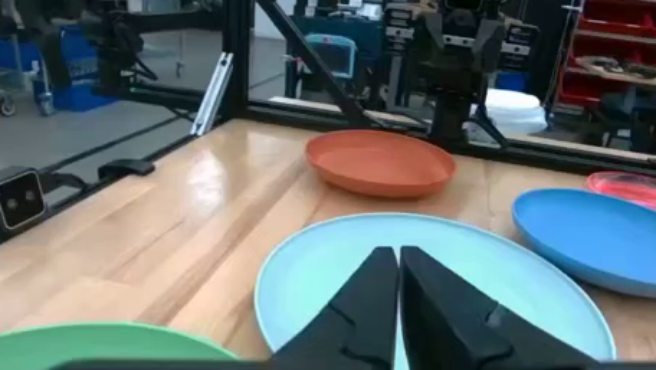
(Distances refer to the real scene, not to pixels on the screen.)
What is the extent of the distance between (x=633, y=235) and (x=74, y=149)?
2.782 meters

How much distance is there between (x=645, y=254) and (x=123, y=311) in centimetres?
48.3

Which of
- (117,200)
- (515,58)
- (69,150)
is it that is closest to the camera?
(117,200)

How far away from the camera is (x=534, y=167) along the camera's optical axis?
27.43 inches

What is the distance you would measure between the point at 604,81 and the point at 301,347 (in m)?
3.985

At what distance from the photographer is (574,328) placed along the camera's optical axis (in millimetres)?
335

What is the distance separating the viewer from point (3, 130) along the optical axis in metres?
2.838

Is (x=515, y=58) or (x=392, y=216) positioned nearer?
(x=392, y=216)

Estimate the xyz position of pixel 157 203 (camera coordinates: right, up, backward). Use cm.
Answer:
(-17.7, -2.0, -49.3)

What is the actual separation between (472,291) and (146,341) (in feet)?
0.774

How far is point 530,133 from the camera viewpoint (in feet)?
7.887

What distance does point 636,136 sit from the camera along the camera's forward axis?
2.584 m

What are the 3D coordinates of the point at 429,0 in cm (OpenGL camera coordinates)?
(13.8, 25.0, -62.3)

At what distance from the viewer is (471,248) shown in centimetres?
43.2

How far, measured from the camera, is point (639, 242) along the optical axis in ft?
1.551

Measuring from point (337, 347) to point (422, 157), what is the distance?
1.949ft

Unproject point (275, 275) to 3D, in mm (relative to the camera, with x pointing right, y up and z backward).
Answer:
(-41, -71, -368)

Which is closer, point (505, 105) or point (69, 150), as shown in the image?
point (505, 105)

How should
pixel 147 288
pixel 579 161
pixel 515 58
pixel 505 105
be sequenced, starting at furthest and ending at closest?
pixel 505 105 → pixel 579 161 → pixel 515 58 → pixel 147 288

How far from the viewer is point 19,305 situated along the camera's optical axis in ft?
1.089

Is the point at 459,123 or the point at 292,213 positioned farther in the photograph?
the point at 459,123

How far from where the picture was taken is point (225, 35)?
0.735 meters

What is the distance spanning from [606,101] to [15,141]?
3717mm
